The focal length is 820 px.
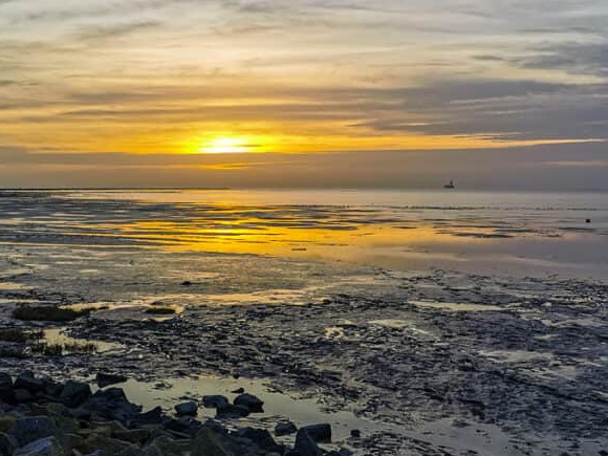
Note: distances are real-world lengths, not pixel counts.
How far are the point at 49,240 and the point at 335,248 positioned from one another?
1817 centimetres

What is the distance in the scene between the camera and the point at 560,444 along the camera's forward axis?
1288cm

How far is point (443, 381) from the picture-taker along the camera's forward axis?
53.4ft

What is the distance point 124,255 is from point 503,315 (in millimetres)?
23085

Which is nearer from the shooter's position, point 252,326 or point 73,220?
point 252,326

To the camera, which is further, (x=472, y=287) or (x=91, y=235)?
(x=91, y=235)

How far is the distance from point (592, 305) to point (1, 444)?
21.9 m

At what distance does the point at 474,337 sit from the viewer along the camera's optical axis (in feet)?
67.4

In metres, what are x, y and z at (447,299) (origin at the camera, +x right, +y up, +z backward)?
(4.56, -2.27, -27.04)

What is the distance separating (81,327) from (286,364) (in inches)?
268

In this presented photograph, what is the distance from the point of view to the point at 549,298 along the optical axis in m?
27.6

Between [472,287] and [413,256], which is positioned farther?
[413,256]

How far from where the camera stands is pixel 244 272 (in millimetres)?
34645

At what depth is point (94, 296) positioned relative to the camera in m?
27.2

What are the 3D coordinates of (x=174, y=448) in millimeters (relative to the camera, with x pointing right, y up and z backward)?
(-1466, -2480, -9343)

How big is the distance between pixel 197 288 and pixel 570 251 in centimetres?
2622

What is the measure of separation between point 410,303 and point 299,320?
4747 mm

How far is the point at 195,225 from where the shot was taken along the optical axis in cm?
7082

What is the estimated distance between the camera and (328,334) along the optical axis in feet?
67.5

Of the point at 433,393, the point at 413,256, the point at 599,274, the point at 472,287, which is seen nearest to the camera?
the point at 433,393

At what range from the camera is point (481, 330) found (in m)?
21.4

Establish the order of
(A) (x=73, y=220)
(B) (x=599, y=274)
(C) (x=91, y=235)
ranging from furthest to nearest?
(A) (x=73, y=220)
(C) (x=91, y=235)
(B) (x=599, y=274)

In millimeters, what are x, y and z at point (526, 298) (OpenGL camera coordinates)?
(7200, -2264, -27594)
